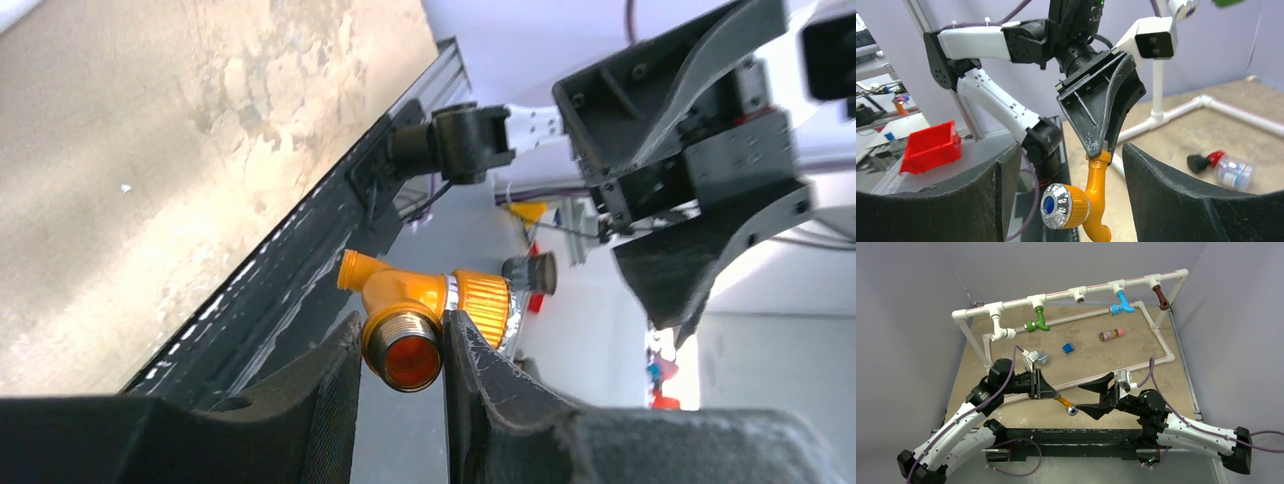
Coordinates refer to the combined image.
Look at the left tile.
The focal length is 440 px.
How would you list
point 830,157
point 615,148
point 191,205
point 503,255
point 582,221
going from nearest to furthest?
point 615,148 → point 191,205 → point 830,157 → point 503,255 → point 582,221

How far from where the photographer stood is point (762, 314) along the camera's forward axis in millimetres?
2766

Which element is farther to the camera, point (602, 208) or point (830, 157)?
point (830, 157)

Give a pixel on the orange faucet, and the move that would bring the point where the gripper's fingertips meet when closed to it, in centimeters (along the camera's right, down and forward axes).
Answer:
(414, 303), offset (0.1, -0.7, -0.8)

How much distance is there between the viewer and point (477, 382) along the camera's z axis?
0.081m

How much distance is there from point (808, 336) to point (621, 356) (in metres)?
1.092

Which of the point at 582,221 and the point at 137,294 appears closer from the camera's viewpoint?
the point at 137,294

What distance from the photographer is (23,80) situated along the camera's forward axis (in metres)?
0.240

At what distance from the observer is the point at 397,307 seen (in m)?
0.137

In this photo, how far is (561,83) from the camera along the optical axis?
21.1 centimetres

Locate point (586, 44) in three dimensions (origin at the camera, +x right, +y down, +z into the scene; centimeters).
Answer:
(23.2, -30.7, 65.5)

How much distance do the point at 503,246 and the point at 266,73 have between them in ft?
1.960

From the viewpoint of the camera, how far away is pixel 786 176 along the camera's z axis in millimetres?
222

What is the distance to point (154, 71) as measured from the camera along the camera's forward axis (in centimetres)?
30.2

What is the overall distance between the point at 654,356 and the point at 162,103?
3.187m

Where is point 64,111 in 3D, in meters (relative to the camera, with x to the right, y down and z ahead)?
(-0.220, -0.080, 0.256)

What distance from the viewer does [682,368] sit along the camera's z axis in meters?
2.800

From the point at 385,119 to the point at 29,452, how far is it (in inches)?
21.55
